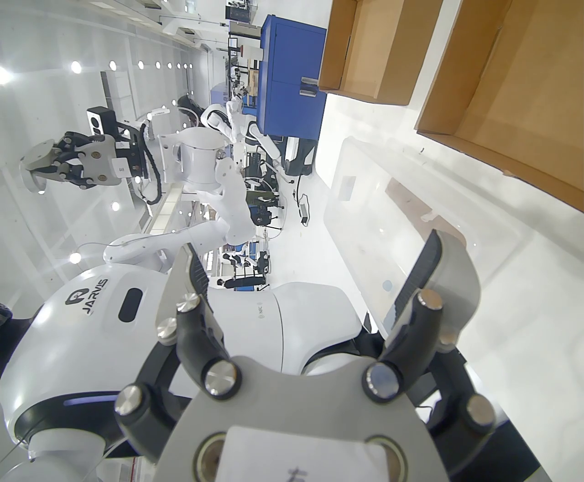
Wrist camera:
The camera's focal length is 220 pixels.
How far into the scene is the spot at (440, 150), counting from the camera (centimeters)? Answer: Its depth is about 32 centimeters.
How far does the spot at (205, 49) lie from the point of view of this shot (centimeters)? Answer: Roughly 561 centimeters.
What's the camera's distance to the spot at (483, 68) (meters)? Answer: 0.25 meters, roughly.
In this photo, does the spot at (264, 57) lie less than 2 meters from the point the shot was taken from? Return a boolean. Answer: True
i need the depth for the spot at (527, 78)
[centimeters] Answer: The camera is 21 centimeters from the spot at (527, 78).
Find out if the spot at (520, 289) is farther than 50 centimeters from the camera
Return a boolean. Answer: False
